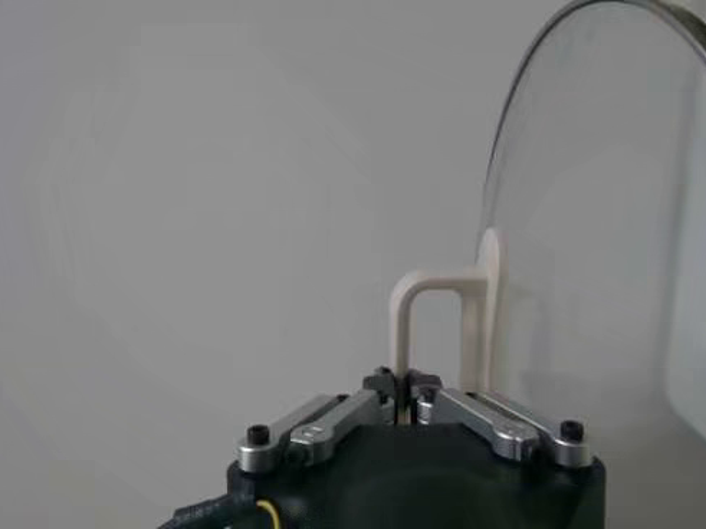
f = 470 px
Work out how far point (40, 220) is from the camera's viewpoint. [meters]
0.568 m

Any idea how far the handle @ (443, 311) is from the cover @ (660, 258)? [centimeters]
25.0 cm

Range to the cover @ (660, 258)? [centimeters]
51.1 cm

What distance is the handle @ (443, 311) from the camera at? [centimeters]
55.3 cm

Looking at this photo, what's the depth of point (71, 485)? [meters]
0.660 m

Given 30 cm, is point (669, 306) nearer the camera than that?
no

